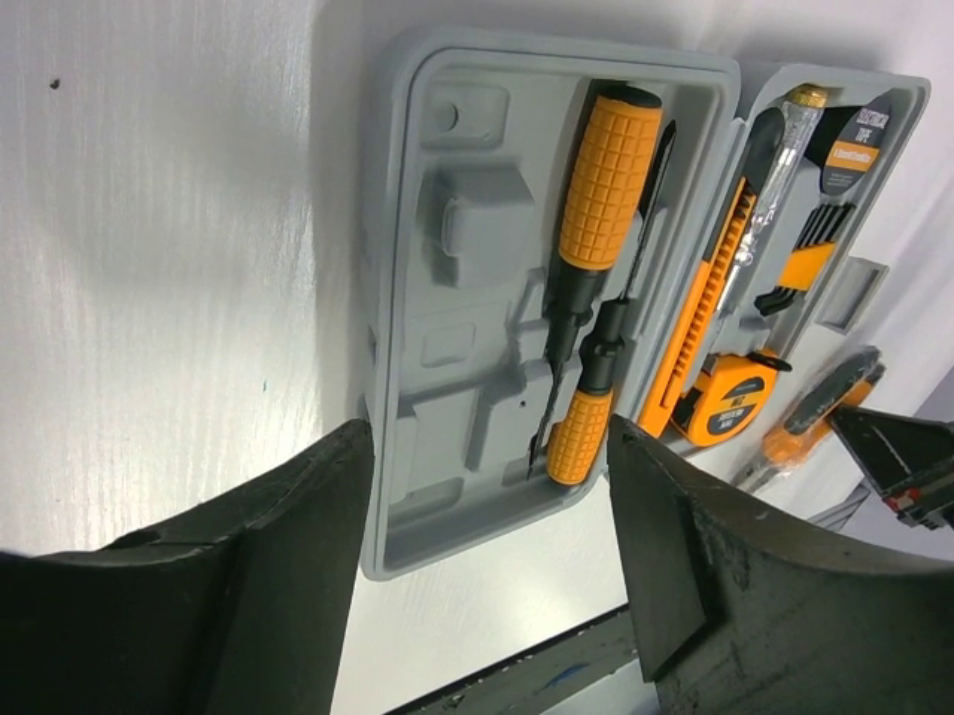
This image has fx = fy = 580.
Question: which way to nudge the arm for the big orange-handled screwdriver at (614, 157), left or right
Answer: right

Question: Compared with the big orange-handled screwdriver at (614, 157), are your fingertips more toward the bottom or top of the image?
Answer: bottom

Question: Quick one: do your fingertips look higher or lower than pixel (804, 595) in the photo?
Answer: higher

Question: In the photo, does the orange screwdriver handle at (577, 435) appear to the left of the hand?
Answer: nope

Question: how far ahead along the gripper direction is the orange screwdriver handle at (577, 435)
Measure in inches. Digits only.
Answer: 2.1

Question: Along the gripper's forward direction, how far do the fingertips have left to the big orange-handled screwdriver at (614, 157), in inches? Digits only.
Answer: 3.0

